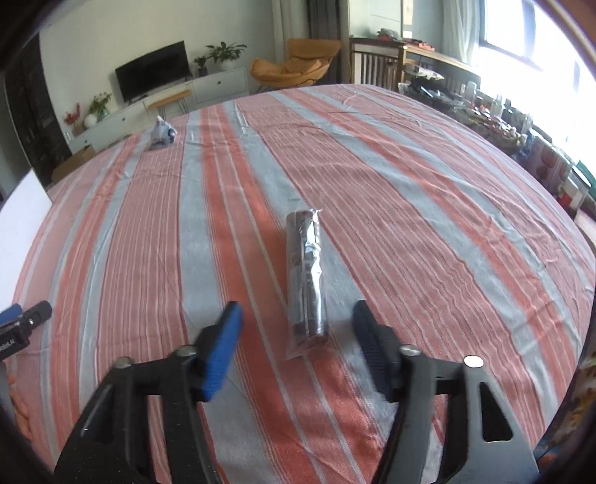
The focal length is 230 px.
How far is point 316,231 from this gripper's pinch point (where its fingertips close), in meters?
0.052

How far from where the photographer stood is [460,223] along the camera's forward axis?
162 mm

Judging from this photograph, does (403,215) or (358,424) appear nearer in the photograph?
(358,424)

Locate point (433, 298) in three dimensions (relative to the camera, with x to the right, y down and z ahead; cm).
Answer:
(8.8, 3.2, 12.4)

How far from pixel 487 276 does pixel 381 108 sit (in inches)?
14.42

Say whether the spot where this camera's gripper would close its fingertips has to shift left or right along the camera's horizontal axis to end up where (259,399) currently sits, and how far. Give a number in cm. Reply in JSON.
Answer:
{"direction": "left", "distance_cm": 1.9}

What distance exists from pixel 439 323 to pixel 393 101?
19.27 inches

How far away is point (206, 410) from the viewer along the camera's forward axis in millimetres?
91

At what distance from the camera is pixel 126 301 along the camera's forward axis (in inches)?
5.31

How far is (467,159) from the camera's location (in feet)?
0.778

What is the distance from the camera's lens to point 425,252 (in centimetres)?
14.7

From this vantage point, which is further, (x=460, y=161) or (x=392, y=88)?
(x=392, y=88)

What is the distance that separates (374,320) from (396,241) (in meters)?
0.082

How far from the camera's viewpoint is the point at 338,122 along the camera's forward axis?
30.3 cm

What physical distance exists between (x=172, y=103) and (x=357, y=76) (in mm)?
1989

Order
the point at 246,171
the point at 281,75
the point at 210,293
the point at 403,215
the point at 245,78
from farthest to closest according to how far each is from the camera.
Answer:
1. the point at 245,78
2. the point at 281,75
3. the point at 246,171
4. the point at 403,215
5. the point at 210,293

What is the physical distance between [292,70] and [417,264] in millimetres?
2215

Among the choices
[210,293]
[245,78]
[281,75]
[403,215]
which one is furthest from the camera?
[245,78]

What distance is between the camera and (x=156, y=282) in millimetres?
145

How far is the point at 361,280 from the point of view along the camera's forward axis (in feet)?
0.452

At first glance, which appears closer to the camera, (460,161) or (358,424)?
(358,424)

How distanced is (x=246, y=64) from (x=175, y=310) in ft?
9.433

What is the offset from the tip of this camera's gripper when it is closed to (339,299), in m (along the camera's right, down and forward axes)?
(0.025, -0.005, 0.001)

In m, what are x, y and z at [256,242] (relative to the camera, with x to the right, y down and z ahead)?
(-0.027, -0.003, 0.163)

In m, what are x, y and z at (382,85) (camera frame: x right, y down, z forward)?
(0.760, -1.406, 1.532)

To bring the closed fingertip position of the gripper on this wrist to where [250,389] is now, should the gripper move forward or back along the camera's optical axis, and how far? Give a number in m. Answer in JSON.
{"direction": "back", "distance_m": 0.029}

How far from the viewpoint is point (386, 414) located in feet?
0.280
